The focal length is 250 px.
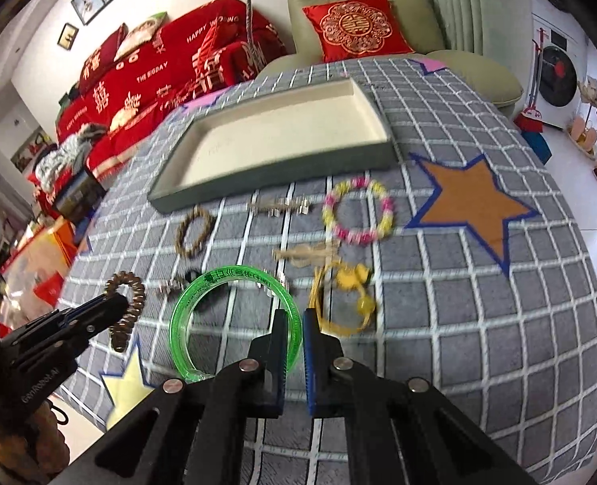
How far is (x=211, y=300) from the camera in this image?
0.200 m

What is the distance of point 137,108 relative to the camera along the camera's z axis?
1.370 metres

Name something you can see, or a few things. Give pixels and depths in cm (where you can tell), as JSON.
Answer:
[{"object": "green plastic bangle", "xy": [227, 323]}, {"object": "flat box", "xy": [275, 142], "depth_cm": 30.6}, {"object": "orange star", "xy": [471, 206], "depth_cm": 18.7}, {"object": "braided rope bracelet", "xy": [193, 234]}, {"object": "silver clip", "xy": [279, 206], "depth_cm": 23.7}, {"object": "gold hair clip", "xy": [311, 255], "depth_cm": 20.1}]

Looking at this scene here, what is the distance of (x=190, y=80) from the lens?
1138 mm

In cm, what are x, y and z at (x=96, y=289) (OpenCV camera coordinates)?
(-28.7, 6.2, 25.6)

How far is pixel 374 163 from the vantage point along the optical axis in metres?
0.230

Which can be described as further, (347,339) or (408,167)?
(408,167)

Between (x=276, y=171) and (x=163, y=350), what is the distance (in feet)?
0.668

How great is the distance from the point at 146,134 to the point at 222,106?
0.928 m

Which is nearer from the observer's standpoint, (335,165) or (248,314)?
(248,314)

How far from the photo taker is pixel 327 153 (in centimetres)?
22.0

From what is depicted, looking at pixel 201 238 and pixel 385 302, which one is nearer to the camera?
pixel 385 302

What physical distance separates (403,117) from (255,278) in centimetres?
29.6

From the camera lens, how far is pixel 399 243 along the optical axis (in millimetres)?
186

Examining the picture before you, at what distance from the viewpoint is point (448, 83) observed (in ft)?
1.099

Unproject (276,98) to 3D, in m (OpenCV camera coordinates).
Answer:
(-0.034, -0.240, 0.357)

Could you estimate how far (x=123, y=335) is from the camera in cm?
12.6

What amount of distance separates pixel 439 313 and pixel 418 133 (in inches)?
8.81
